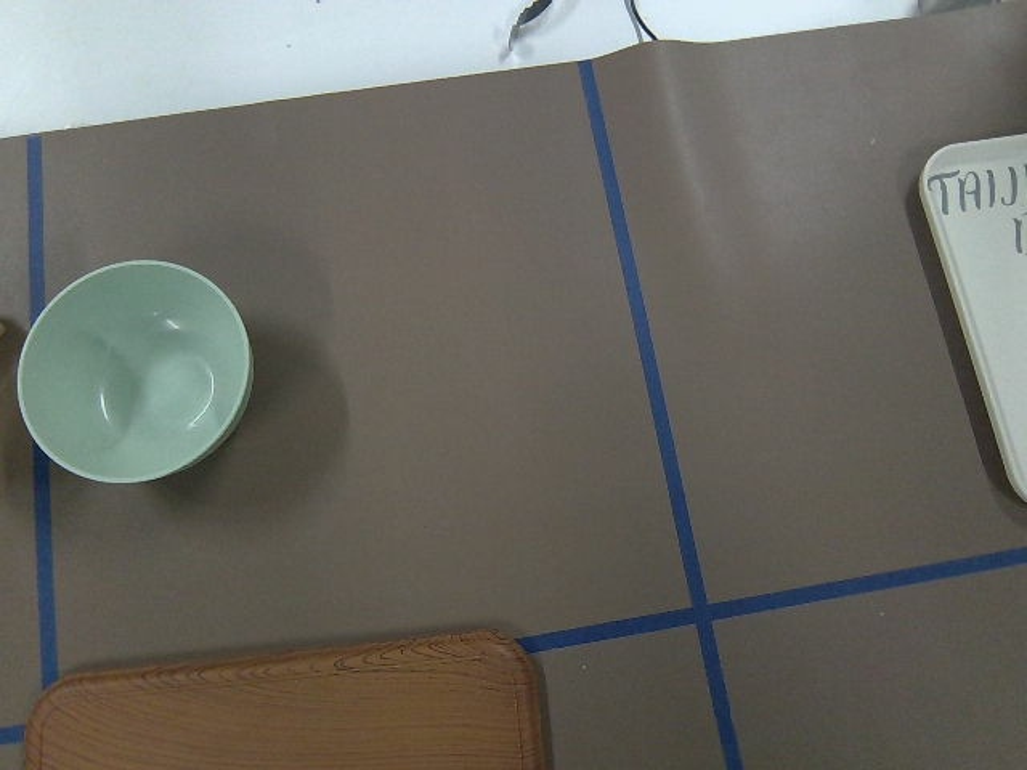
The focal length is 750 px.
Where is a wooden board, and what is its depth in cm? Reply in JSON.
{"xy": [443, 701], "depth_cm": 43.8}
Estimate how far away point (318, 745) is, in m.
0.430
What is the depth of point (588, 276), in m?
0.514
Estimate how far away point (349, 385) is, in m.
0.493
